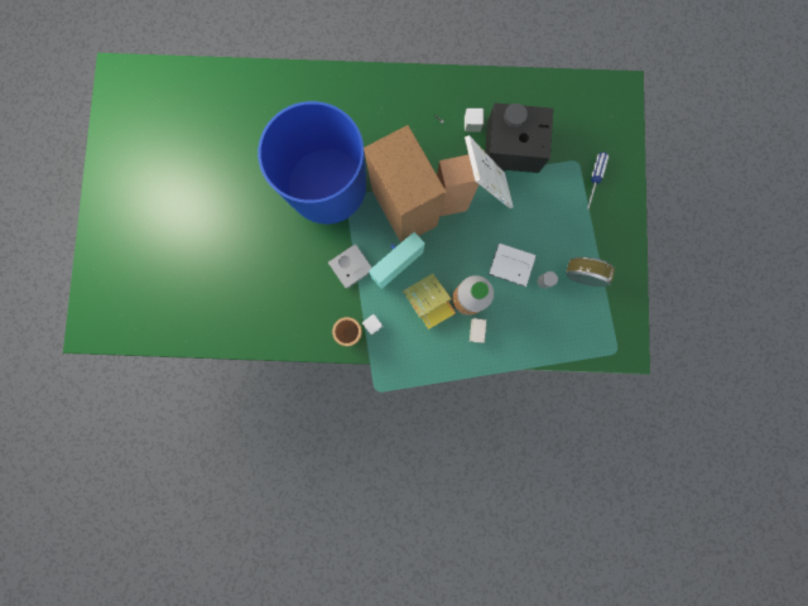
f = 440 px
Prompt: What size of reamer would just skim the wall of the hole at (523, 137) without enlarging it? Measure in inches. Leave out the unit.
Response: 0.8

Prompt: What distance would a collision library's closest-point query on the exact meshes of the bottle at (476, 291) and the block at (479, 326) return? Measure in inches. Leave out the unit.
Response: 0.4

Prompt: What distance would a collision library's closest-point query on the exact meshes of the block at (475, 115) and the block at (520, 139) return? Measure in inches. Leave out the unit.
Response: 0.5

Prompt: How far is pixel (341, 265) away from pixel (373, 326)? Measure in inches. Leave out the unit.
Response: 5.6

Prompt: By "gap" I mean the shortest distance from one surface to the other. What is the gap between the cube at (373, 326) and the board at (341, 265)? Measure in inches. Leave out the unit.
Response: 3.0

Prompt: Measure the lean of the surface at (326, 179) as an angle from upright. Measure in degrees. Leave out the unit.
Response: 90

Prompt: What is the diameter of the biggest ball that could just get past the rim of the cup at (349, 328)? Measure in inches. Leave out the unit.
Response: 1.8

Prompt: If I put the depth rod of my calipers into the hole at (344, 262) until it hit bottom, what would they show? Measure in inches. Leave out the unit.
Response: 0.3

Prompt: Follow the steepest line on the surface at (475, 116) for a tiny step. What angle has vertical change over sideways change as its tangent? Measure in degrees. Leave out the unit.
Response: 1

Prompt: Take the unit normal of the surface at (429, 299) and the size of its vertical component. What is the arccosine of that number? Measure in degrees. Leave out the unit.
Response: 29

